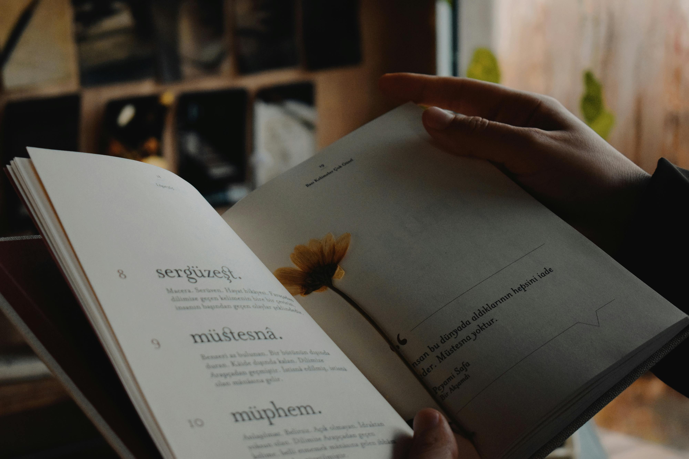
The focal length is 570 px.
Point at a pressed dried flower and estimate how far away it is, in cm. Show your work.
Position in the image: (315, 265)
Edge pixels: (285, 288), (351, 237)
Size in the image = √((351 - 285)² + (288 - 237)²) = 83 px
True size ≈ 3.8 cm
Distance from the camera = focal length · true size / size in the image = 570 · 3.8 / 83 = 26.1 cm
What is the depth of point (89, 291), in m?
0.186
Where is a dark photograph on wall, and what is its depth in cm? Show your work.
Position in the image: (214, 143)
Edge pixels: (208, 91), (219, 206)
Size in the image = √((219 - 208)² + (206 - 91)²) = 116 px
True size ≈ 16.2 cm
Distance from the camera = focal length · true size / size in the image = 570 · 16.2 / 116 = 79.6 cm
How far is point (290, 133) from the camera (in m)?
0.844
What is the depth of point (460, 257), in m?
0.248
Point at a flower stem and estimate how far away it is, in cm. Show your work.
Position in the image: (397, 352)
Edge pixels: (331, 281), (470, 438)
Size in the image = √((470 - 331)² + (438 - 281)²) = 210 px
True size ≈ 8.9 cm
Distance from the camera = focal length · true size / size in the image = 570 · 8.9 / 210 = 24.2 cm
